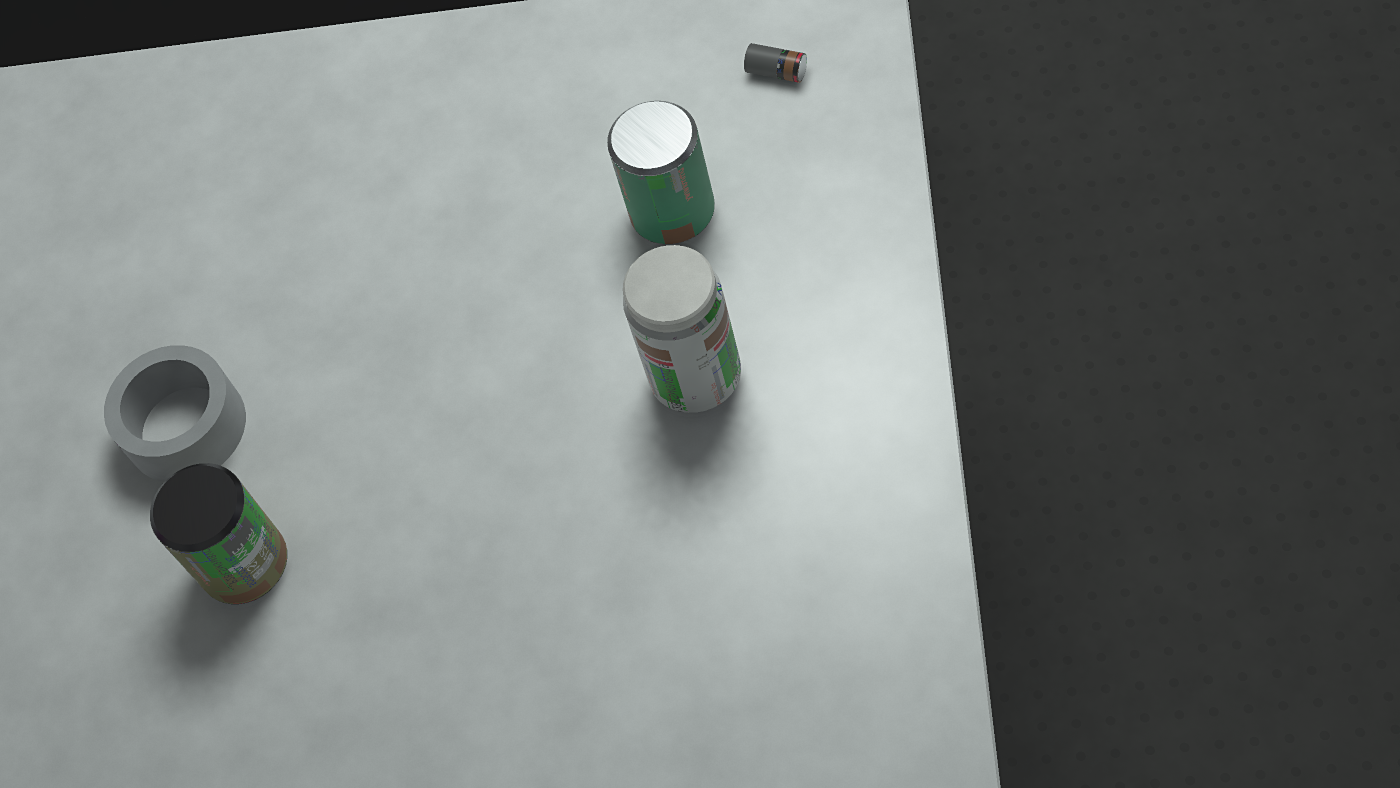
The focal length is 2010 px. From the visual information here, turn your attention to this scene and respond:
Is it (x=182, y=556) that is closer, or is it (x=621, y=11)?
(x=182, y=556)

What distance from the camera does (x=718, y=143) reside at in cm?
174.0

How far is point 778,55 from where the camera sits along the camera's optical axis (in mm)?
1744

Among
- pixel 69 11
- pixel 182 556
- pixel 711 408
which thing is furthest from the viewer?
pixel 69 11

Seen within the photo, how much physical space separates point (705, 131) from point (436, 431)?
35.7 cm

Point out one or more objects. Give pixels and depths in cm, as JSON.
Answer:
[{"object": "jar", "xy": [681, 328], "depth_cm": 150.1}, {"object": "can", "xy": [661, 172], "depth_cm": 160.2}]

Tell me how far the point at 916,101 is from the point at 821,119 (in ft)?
0.273

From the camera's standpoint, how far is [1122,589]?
2.198 meters

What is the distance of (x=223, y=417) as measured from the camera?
5.345 ft

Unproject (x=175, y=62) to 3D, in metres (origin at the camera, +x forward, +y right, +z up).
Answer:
(1.874, -0.490, 0.310)

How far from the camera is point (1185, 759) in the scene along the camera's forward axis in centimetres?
209.9

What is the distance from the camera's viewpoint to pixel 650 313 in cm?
149.9

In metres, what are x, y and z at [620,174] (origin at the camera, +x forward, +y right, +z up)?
(1.624, -0.064, 0.178)

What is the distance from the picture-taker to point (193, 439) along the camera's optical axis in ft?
5.297

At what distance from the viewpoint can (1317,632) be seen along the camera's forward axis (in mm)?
2144

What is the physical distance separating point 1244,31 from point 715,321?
1282 mm

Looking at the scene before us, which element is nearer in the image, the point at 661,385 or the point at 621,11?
the point at 661,385

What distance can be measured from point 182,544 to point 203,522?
2.2cm
